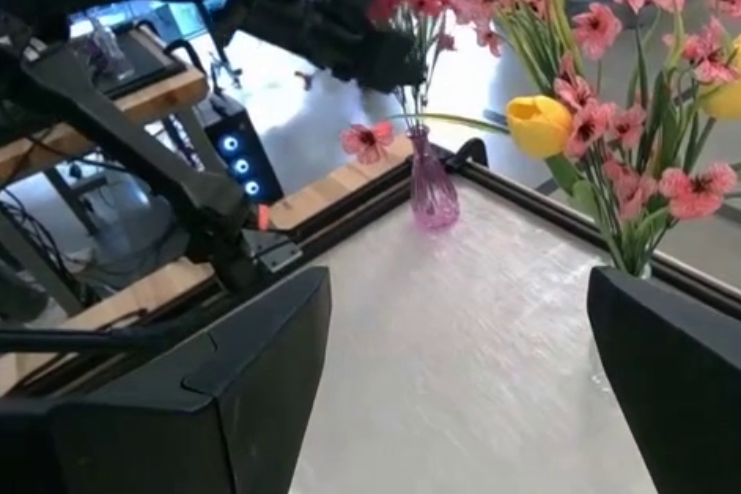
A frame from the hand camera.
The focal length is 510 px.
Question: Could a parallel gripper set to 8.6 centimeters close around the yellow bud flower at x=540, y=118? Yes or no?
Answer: Yes.

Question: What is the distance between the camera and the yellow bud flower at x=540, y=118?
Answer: 27.3 centimeters.

